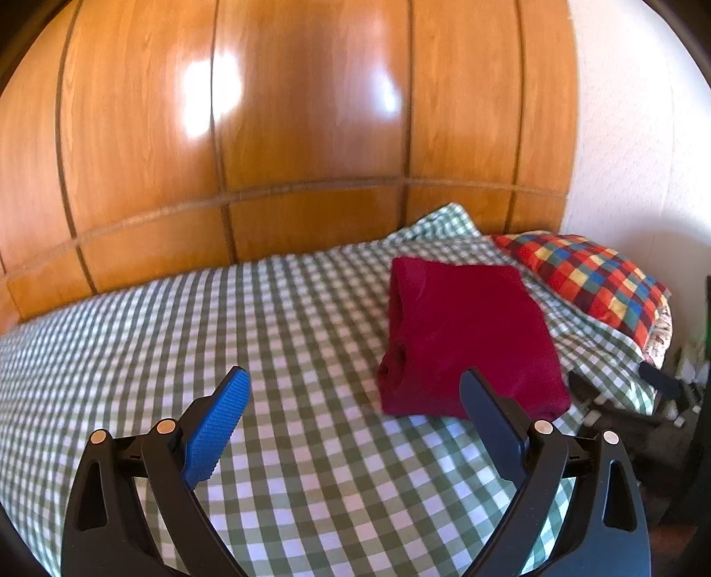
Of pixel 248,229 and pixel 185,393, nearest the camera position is pixel 185,393.
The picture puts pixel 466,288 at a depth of 370 millimeters.
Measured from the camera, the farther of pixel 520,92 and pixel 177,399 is pixel 520,92.
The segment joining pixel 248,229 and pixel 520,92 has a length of 896 millimeters.
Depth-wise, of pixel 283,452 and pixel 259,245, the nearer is pixel 283,452.
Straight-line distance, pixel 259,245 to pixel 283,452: 479 millimeters.
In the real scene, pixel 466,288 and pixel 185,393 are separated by 400 millimeters, point to point.
